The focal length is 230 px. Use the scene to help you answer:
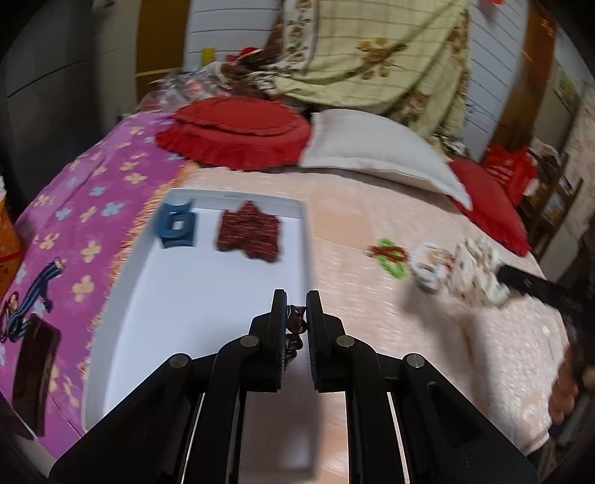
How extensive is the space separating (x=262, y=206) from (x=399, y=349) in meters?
0.272

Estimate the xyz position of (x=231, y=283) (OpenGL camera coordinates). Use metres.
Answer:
(-0.071, -0.045, -0.253)

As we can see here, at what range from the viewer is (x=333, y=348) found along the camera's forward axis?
0.076 m

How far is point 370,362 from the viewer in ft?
0.218

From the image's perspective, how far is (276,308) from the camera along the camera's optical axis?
0.340ft

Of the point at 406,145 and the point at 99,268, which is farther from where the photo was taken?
the point at 406,145

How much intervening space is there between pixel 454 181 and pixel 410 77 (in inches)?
21.34

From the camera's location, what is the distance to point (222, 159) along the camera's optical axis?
0.406 meters

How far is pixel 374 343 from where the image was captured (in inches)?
9.24

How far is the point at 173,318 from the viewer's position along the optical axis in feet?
0.685

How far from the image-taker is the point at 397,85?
2.172ft

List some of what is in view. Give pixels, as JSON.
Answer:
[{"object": "red bag", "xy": [507, 172]}]

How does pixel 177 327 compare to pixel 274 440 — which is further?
pixel 177 327

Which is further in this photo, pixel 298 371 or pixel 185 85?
pixel 185 85

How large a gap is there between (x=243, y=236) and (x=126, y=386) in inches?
8.51

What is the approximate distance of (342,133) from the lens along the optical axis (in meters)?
0.450

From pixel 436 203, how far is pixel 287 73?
744 millimetres

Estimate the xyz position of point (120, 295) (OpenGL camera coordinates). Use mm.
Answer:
(-189, -55, -193)
